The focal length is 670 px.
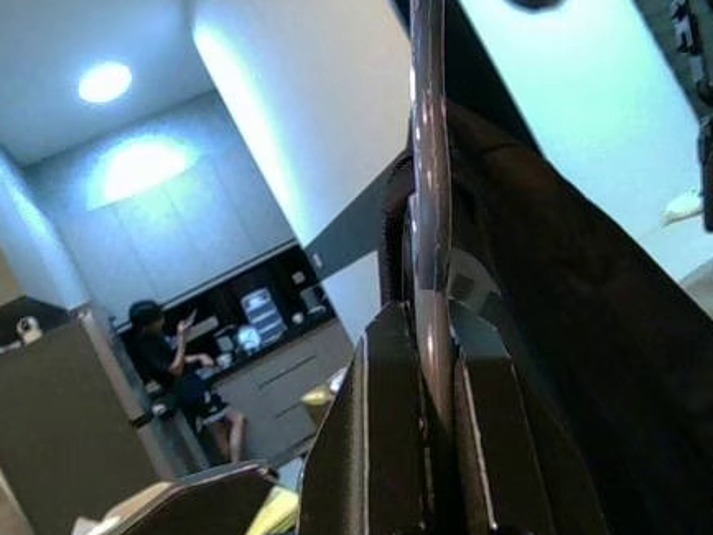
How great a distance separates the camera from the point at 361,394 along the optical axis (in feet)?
0.256

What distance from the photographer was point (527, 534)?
6.6 centimetres

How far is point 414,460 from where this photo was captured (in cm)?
7.2

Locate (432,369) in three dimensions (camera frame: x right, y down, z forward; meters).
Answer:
(0.009, 0.013, 0.084)

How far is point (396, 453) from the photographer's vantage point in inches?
2.84

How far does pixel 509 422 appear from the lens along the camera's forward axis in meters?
0.075

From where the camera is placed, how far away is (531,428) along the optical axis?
0.076m

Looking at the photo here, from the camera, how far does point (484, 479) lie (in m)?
0.070

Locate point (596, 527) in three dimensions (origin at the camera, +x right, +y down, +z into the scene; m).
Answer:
(0.025, 0.027, 0.071)

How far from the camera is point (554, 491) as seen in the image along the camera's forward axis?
7.2 cm

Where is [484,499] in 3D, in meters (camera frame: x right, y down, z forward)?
(0.013, 0.023, 0.068)

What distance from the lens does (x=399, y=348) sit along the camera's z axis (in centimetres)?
8.5
